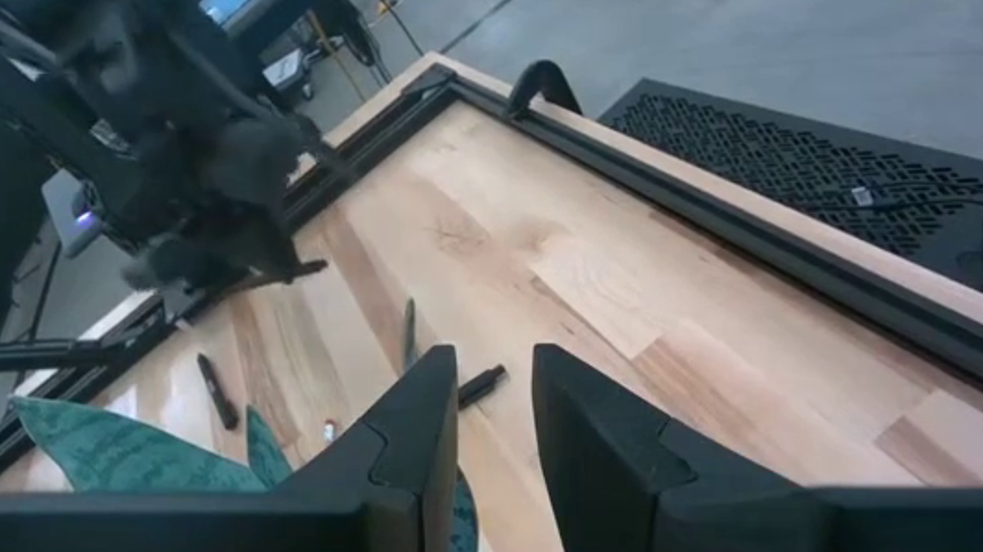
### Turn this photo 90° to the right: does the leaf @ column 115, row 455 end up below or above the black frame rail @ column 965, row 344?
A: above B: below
A

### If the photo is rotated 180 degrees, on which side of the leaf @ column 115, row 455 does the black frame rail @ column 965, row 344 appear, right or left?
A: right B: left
B

